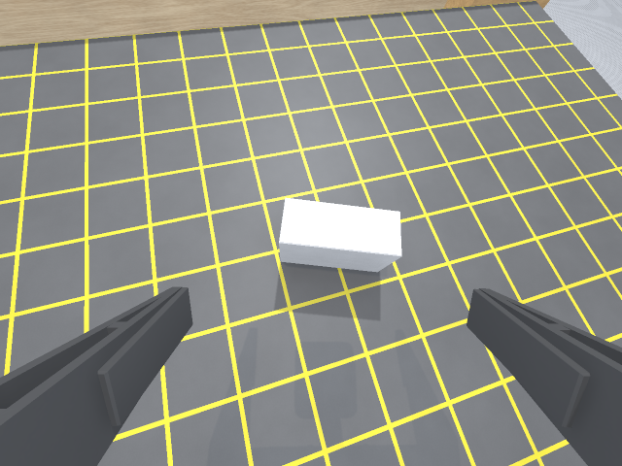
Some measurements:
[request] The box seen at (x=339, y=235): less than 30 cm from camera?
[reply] Yes.
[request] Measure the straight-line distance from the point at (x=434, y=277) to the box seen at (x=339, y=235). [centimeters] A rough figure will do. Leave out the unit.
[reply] 11
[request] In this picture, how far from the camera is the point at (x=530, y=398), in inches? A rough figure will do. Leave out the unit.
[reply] 8
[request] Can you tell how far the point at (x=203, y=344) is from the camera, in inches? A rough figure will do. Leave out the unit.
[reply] 8
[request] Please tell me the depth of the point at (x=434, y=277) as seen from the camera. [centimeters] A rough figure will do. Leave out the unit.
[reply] 23
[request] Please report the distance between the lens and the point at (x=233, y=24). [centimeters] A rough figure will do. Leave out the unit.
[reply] 50
